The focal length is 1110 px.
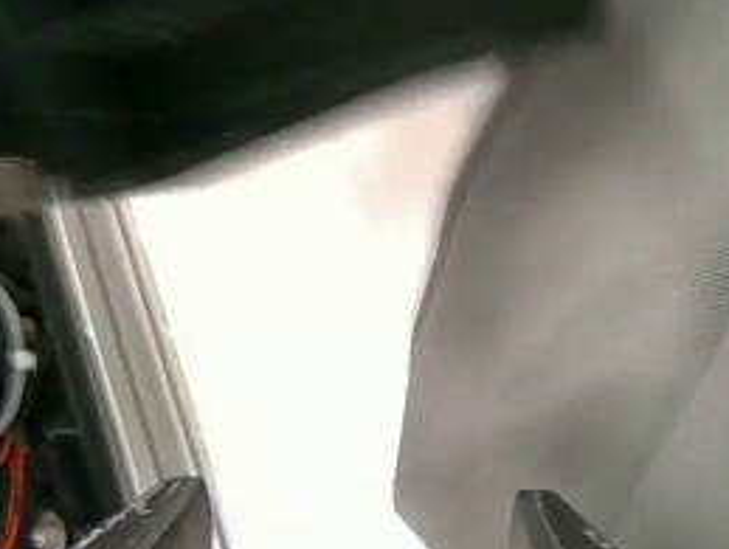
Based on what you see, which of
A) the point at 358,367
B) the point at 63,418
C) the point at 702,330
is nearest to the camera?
the point at 702,330

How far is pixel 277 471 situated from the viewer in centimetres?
36.4

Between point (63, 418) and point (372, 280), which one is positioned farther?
point (63, 418)

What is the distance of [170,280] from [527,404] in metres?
0.206

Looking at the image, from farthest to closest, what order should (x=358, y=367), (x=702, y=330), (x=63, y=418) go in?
(x=63, y=418)
(x=358, y=367)
(x=702, y=330)

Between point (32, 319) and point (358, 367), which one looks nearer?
point (358, 367)

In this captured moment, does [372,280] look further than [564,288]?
Yes

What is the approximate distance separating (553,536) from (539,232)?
0.134 m

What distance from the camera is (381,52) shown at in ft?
0.632

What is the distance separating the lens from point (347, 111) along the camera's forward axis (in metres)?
0.199

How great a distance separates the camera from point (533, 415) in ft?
0.782

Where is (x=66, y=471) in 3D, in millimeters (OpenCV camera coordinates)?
(-118, 78, 435)

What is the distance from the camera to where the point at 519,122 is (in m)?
0.257

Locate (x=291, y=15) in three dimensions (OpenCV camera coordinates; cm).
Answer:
(-1.2, -4.2, 18.6)

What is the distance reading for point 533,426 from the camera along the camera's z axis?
0.238 meters

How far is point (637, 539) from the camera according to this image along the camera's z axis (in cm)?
21.6

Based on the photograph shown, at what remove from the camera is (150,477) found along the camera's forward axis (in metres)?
0.409

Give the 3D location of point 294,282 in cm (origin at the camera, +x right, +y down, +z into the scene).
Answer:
(-2.3, 0.3, 36.8)

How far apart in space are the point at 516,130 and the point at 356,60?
7.4 cm

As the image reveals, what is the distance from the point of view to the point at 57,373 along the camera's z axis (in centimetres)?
44.6

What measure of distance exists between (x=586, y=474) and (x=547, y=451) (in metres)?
0.011
